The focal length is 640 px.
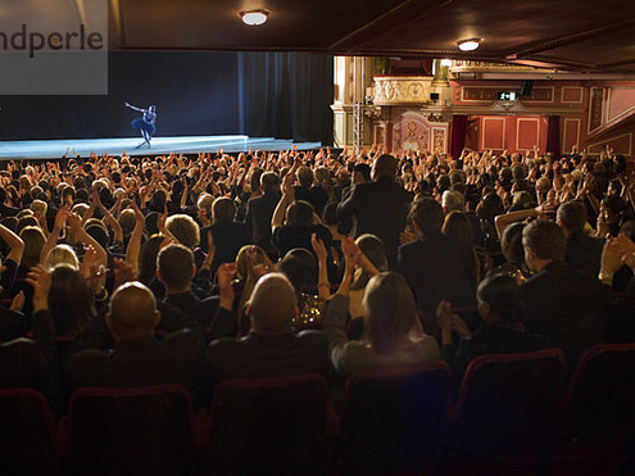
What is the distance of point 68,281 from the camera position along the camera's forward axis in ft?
8.56

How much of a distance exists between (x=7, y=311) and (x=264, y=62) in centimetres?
2238

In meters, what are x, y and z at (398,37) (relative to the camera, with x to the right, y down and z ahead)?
(0.92, -2.27, 7.35)

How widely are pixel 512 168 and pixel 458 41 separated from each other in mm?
1687

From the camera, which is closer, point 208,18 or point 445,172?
point 208,18

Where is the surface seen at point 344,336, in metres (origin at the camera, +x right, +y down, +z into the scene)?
(0.11, 0.40, 2.64)

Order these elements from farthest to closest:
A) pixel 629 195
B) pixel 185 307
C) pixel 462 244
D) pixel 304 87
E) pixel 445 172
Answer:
pixel 304 87, pixel 445 172, pixel 629 195, pixel 462 244, pixel 185 307

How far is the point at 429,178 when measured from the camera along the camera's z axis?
7.79 meters

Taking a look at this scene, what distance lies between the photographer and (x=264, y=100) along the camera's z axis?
2431 cm

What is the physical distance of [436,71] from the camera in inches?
685

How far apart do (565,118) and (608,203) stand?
13.4 meters

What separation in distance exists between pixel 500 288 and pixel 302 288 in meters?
1.06

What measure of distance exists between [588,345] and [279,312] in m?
1.36

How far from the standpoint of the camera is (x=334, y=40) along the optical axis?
7.65 m

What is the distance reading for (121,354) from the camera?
2.24 meters

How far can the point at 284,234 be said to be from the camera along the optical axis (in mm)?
4331

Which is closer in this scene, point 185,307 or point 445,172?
point 185,307

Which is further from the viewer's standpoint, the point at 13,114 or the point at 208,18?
the point at 13,114

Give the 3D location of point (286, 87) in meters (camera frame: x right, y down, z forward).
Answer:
(-1.11, -5.37, 23.06)

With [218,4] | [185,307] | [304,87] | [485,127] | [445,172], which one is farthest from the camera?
[304,87]

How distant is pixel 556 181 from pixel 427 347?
15.8 feet

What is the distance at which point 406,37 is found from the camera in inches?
291

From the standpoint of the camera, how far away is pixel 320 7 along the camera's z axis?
5.59m
